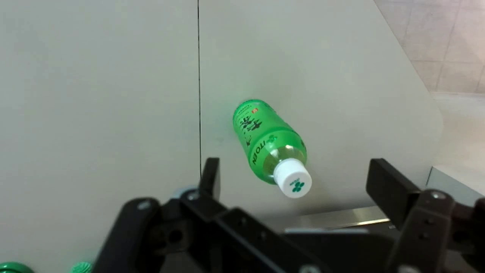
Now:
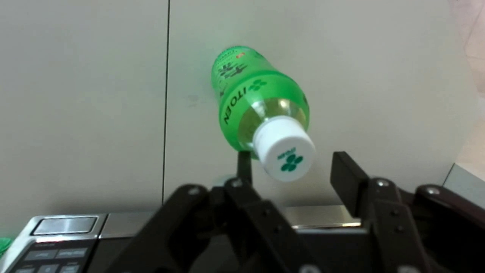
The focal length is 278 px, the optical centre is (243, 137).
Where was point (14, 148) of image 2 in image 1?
[91, 190]
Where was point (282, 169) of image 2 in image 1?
[293, 191]
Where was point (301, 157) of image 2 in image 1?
[303, 183]
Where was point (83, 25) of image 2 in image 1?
[141, 99]
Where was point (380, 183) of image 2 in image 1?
on the gripper
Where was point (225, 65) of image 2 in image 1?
[244, 118]
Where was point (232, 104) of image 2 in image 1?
[257, 151]
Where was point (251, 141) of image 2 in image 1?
[272, 174]
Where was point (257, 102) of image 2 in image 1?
[273, 150]
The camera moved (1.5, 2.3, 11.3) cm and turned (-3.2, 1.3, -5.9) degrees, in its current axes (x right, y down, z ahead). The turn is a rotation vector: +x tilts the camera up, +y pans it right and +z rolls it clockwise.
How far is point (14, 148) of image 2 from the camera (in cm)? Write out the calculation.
Same point in image 1: (91, 190)
Lens distortion: small
With the camera's turn undone = (91, 190) rotated by (3.2, -1.3, 5.9) degrees = (80, 158)
Parallax in x = 80 − 14 = 66 px
Pixels from centre = 80 − 243 = -163 px
Depth = (focal length × move right − pixels from centre × move ahead) ÷ parallax = (278 × 1.5 − (-163) × 11.3) ÷ 66 = (417 − (-1841.9)) ÷ 66 = 2258.9 ÷ 66 = 34.2 cm
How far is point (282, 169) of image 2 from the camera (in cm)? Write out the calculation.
Same point in image 1: (293, 191)
Lens distortion: small
With the camera's turn undone = (293, 191) rotated by (3.2, -1.3, 5.9) degrees = (281, 179)
Parallax in y = 179 − 169 = 10 px
Pixels from centre = 179 − 137 = 42 px
Depth = (focal length × move down − pixels from centre × move ahead) ÷ parallax = (278 × 2.3 − 42 × 11.3) ÷ 10 = (639.4 − 474.6) ÷ 10 = 164.8 ÷ 10 = 16.5 cm
